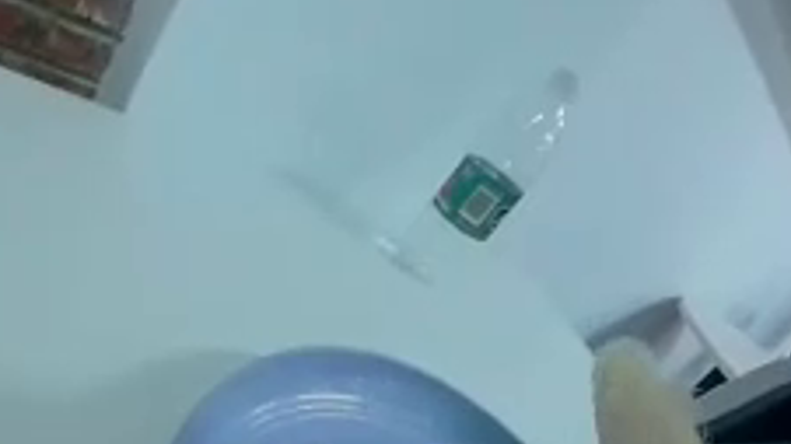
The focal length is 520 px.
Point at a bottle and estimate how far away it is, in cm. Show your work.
Pixel: (488, 183)
Edges: (418, 270), (573, 76)
Apparent span = sqrt((573 - 418)^2 + (270 - 76)^2) = 248 px
Real span: about 22.0 cm
Distance from the camera = focal length * real span / apparent span = 520 * 22.0 / 248 = 46.1 cm
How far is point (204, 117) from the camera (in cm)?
43.7
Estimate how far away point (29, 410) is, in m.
0.181
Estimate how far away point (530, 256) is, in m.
1.120
